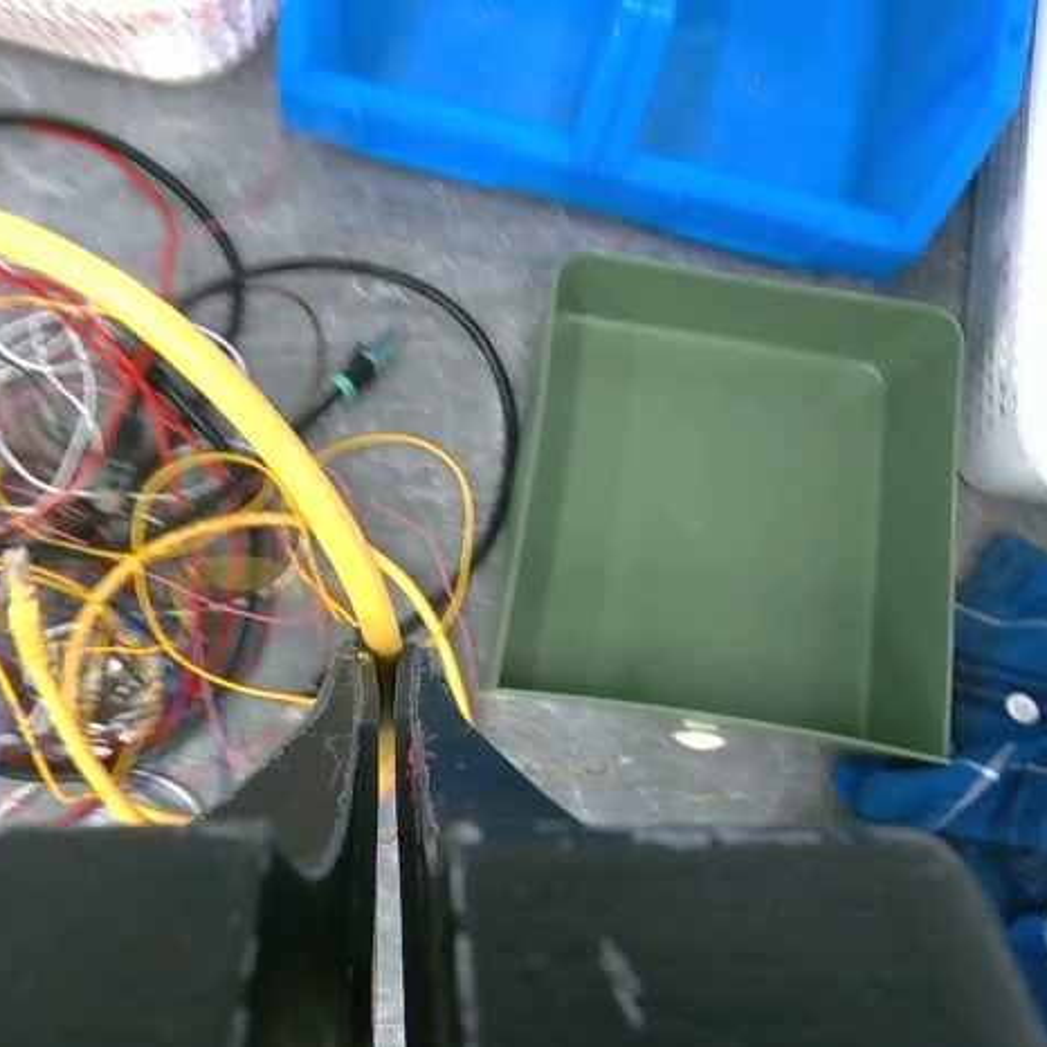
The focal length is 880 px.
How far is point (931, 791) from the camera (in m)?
0.341
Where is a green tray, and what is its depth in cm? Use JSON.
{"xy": [733, 556], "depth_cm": 42.1}
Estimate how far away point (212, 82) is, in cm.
46.4
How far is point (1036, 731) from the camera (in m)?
0.375
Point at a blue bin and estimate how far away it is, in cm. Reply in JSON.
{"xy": [803, 133], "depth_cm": 46.2}
